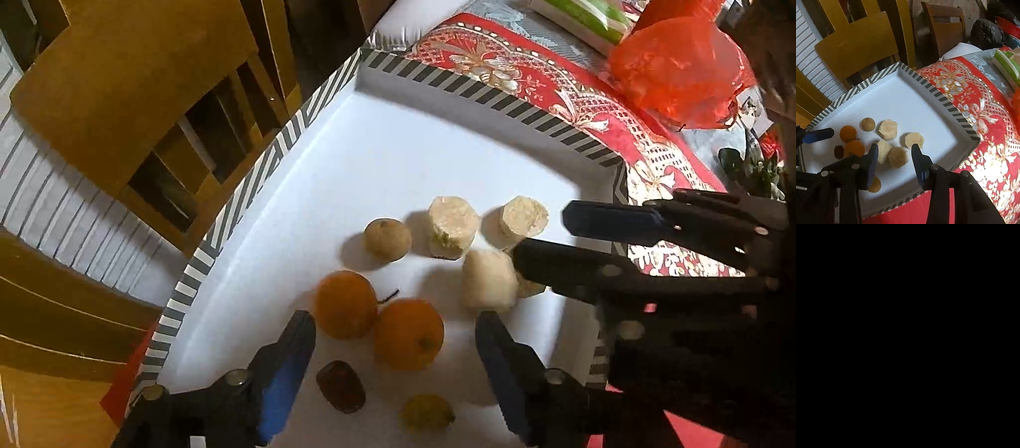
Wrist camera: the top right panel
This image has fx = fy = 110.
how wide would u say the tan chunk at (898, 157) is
31 millimeters
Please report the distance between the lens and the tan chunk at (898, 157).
147 millimeters
